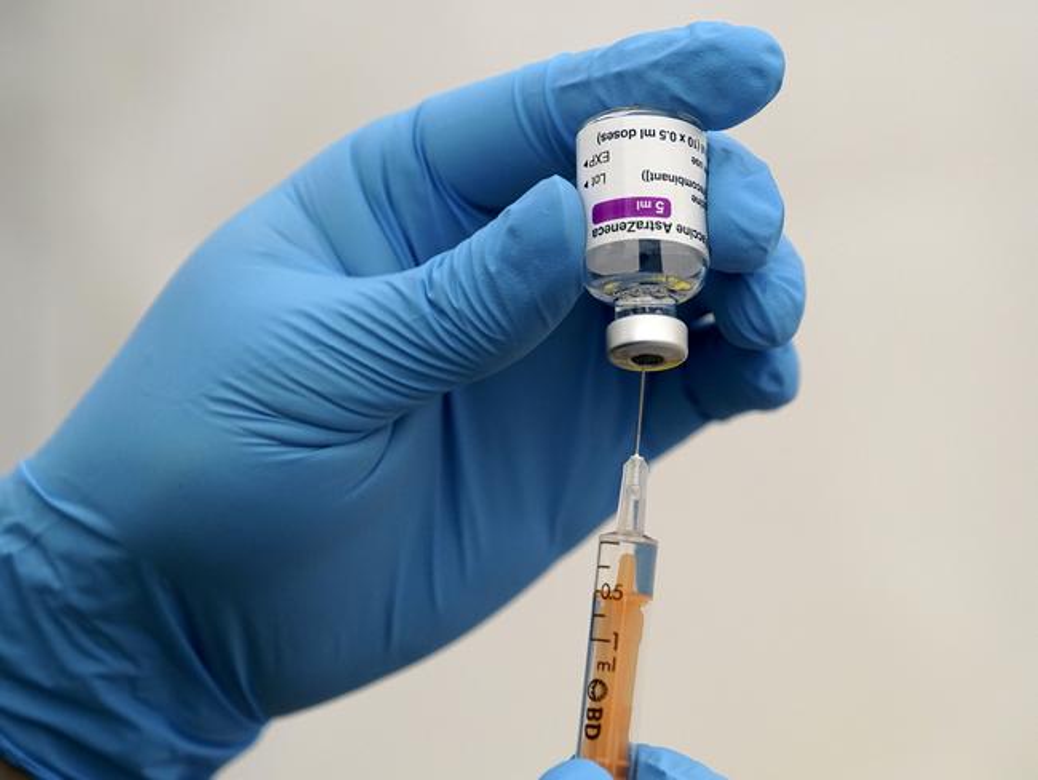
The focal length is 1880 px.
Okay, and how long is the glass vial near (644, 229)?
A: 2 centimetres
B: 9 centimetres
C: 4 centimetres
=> C
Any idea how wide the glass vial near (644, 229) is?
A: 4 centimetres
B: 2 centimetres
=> B
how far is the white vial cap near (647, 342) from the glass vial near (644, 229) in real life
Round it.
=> 2 centimetres.
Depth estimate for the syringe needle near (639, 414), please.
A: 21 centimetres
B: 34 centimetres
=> B
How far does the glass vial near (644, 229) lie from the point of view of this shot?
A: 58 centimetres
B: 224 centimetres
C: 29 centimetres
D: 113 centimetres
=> C
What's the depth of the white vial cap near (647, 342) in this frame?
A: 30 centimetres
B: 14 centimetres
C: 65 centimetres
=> A
